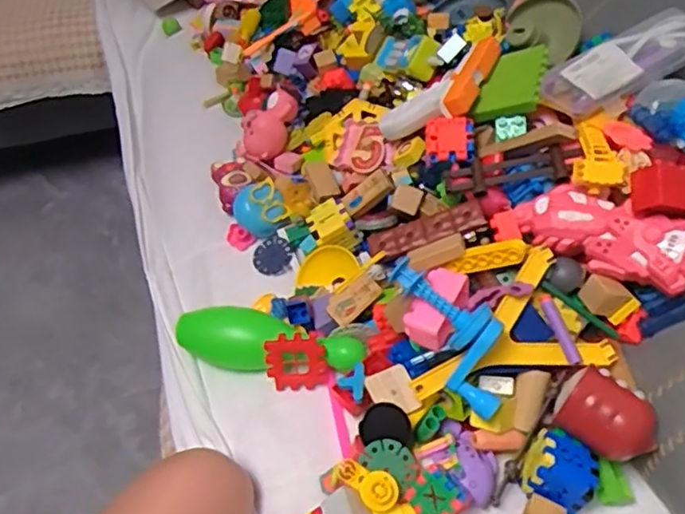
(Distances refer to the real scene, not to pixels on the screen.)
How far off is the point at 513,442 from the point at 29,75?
117.1 centimetres

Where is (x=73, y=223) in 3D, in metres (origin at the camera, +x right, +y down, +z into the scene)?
(-0.621, -0.078, 1.434)

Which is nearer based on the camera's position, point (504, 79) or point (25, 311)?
point (504, 79)

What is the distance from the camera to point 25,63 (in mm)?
1266

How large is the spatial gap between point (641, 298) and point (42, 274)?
120.8 cm

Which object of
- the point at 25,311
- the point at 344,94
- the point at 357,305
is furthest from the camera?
the point at 25,311

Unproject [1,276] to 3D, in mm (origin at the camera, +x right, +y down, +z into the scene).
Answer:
(-756, 43, 1370)

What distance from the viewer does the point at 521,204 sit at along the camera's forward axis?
66.5 cm

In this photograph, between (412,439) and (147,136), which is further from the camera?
(147,136)

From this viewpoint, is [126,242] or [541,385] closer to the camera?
[541,385]

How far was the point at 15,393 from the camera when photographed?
1145 mm

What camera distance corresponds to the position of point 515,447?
602 millimetres

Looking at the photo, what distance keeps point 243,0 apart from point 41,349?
0.79 m

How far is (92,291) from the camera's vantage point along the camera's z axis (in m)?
1.35

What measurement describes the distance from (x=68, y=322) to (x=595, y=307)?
1053mm

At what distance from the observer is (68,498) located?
1.02 meters

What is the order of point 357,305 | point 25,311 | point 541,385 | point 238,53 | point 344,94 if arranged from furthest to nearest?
1. point 25,311
2. point 238,53
3. point 344,94
4. point 357,305
5. point 541,385

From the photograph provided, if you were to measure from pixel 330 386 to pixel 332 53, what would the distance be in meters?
0.50

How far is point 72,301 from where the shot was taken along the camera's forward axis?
1.34 m

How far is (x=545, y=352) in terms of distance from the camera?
0.61m

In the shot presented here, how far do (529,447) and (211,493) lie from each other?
29.3cm

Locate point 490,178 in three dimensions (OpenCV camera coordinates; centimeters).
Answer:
(15.6, -8.3, 68.3)

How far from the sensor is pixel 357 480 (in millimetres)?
567
